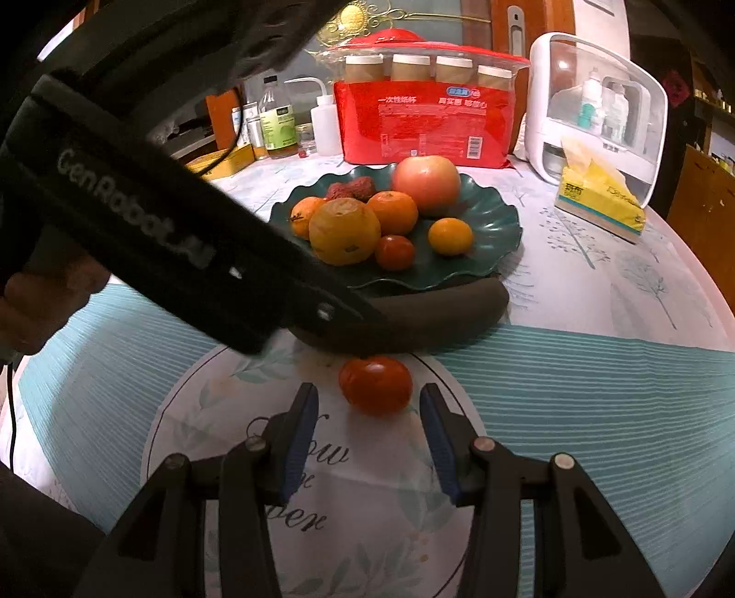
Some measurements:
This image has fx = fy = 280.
Depth-wise, of the small red tomato @ column 376, row 385 and the dark green scalloped plate, the nearer is the small red tomato.
A gripper closing on the small red tomato @ column 376, row 385 needs an opening of about 0.033 meters.
A straight line from the dark green scalloped plate @ column 494, row 221 to the small red tomato @ column 376, row 385 would be 0.206 meters long.
